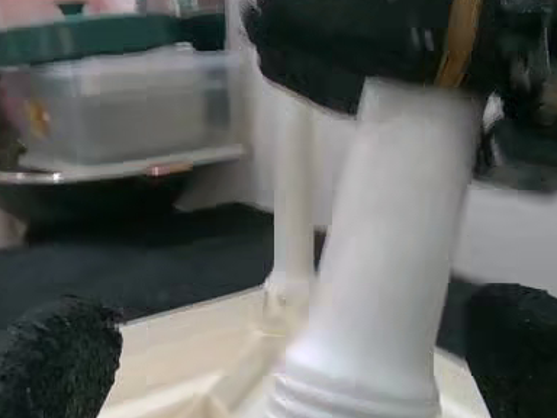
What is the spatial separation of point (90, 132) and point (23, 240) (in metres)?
0.217

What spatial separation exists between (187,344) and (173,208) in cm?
41.8

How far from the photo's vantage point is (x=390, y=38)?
14.3 cm

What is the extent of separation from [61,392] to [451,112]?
0.119 meters

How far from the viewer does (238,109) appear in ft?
2.749

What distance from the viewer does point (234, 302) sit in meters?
0.475

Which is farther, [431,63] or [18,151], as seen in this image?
[18,151]

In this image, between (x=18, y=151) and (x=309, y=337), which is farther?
(x=18, y=151)

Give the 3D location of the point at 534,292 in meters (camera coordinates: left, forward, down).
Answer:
(-0.039, 0.093, 0.013)

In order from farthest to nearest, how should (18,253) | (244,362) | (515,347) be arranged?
1. (18,253)
2. (244,362)
3. (515,347)

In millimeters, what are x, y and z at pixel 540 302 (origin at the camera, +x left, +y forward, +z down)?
(-38, 89, 14)

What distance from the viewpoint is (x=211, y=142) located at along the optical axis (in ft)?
2.723

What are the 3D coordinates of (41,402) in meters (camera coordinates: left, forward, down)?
(0.029, 0.069, 0.023)

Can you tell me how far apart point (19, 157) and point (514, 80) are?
0.846 meters

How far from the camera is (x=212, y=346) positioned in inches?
17.14

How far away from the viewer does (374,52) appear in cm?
14.6

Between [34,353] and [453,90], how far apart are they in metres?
0.119

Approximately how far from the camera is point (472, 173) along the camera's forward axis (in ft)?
0.548

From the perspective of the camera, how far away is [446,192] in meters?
0.162

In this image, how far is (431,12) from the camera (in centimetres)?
14.1

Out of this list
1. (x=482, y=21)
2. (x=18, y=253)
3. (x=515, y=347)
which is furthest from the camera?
(x=18, y=253)

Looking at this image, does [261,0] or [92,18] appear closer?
[261,0]

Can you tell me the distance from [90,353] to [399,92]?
0.341 ft
